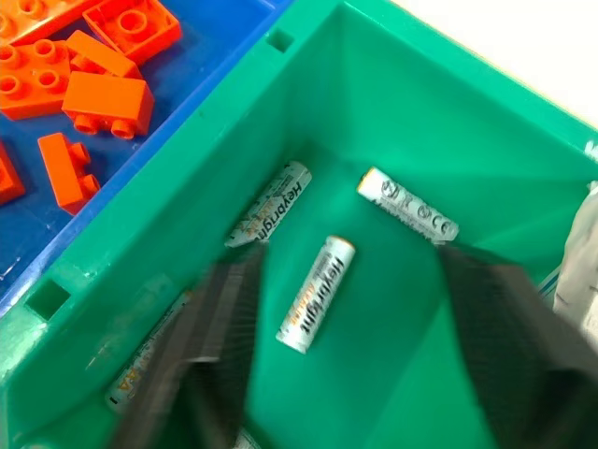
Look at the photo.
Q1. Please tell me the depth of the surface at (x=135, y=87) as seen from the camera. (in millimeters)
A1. 163 mm

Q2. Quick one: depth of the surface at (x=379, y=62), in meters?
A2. 0.118 m

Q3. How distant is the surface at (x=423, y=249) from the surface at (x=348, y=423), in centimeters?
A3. 8.6 cm

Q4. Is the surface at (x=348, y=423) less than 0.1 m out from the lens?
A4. no

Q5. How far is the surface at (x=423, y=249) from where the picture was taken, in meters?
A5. 0.180 m

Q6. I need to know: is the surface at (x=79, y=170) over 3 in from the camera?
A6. yes

